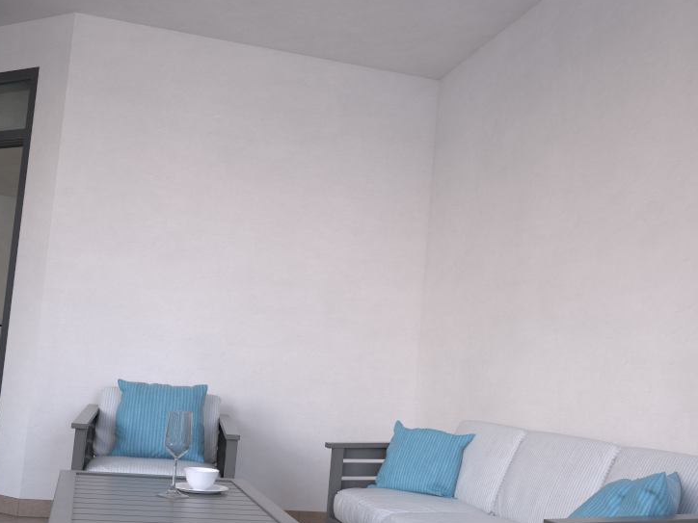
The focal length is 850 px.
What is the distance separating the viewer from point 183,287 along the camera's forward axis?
16.5ft

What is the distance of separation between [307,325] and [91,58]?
6.63 feet

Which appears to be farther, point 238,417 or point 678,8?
point 238,417

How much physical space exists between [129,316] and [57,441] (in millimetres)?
809

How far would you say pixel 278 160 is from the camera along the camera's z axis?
528 centimetres

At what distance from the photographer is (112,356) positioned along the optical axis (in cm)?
486

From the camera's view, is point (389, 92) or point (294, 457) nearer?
point (294, 457)

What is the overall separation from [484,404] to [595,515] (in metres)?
2.04

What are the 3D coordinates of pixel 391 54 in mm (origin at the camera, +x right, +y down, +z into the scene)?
(259, -1258, 5280)

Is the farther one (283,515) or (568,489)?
(568,489)

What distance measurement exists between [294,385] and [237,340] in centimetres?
44

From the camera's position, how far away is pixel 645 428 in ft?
10.4

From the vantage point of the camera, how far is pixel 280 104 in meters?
5.32

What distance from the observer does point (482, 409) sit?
4461mm

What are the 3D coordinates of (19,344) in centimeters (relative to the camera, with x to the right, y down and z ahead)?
(-188, 47, 482)

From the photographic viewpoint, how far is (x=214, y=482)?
328cm

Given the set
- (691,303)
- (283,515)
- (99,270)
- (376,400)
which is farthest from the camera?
(376,400)

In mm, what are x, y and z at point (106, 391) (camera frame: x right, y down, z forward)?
(-1335, 716, 4646)

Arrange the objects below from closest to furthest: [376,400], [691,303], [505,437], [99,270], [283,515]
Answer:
[283,515] < [691,303] < [505,437] < [99,270] < [376,400]

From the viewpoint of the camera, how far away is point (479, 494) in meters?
3.69

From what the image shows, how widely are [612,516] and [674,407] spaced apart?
0.93m

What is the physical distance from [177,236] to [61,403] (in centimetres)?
116

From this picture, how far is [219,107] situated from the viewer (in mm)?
5207
